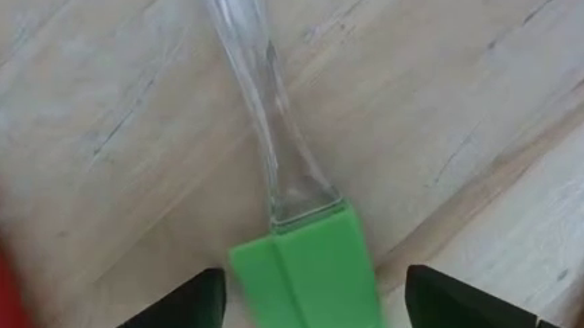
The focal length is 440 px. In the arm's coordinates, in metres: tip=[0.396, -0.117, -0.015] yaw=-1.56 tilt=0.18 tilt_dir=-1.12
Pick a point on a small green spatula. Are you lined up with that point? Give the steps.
Small green spatula: pixel (303, 270)
Going straight down, the gripper lands at: (310, 282)
Offset right in the image ≈ -0.005 m
Offset up in the image ≈ 0.010 m
Image right, in the arm's axes = (cos(yaw), sin(yaw)) = (cos(-1.56), sin(-1.56)) = (0.011, -1.000)
Image up, in the arm's axes = (-sin(yaw), cos(yaw)) = (1.000, 0.011)
Move = offset right × image right + offset up × image up = -0.005 × (0.011, -1.000) + 0.010 × (1.000, 0.011) = (0.010, 0.005) m
Goal = tip + move = (0.396, -0.117) + (0.010, 0.005) = (0.406, -0.112) m
Length of the move = √(0.010² + 0.005²) = 0.011 m
Lined up (within 0.02 m)? 0.011 < 0.02, so yes
